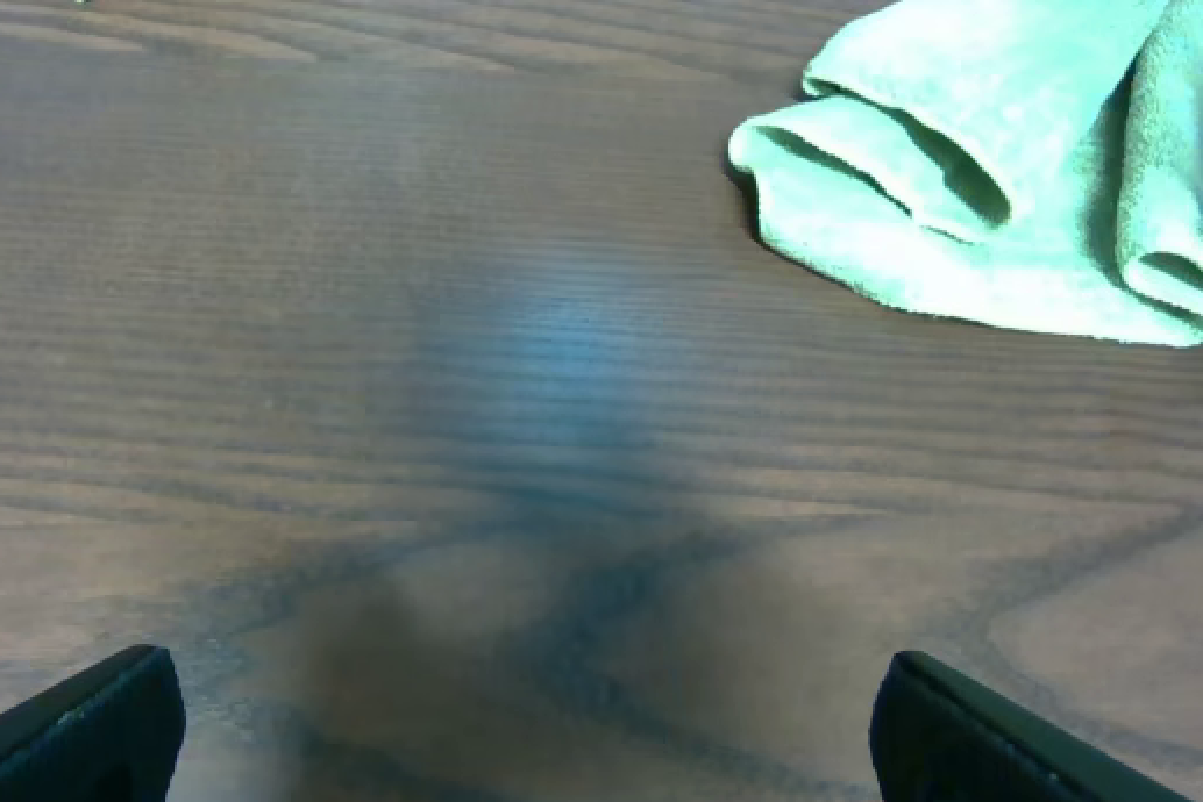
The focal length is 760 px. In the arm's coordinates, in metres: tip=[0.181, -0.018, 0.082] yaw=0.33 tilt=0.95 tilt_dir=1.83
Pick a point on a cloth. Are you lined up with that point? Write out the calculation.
Cloth: at (1008, 170)
Where the gripper would land if it went straight down: (472, 750)
Gap right in the image ≈ 0.169 m
Gap up in the image ≈ 0.178 m
Image right, in the arm's axes = (cos(yaw), sin(yaw)) = (cos(0.33), sin(0.33)) = (0.946, 0.324)
Image up, in the arm's axes = (-sin(yaw), cos(yaw)) = (-0.324, 0.946)
Move = gap right × image right + gap up × image up = 0.169 × (0.946, 0.324) + 0.178 × (-0.324, 0.946) = (0.102, 0.223) m
Target = tip + move = (0.181, -0.018) + (0.102, 0.223) = (0.283, 0.205) m
Length of the move = √(0.102² + 0.223²) = 0.245 m
Lined up (within 0.02 m)? 0.245 ≥ 0.02, so no
